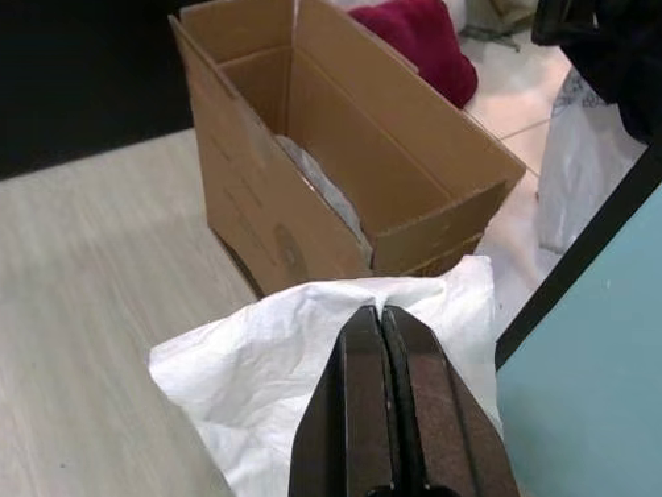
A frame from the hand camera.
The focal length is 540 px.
1. For my depth test, please say which of the spot at pixel (391,352) and the spot at pixel (92,495) is the farther object.
the spot at pixel (92,495)
2. What's the distance to the spot at pixel (611,166) from the camera position?
~76.4 centimeters
3. Let me know whether the spot at pixel (52,212) is farther from the camera than 200 centimeters. Answer yes or no.
no
4. please estimate depth for the spot at pixel (514,256)
~99.4 centimeters
5. Need depth of the spot at pixel (350,421) from the camera.
~7.4 centimeters
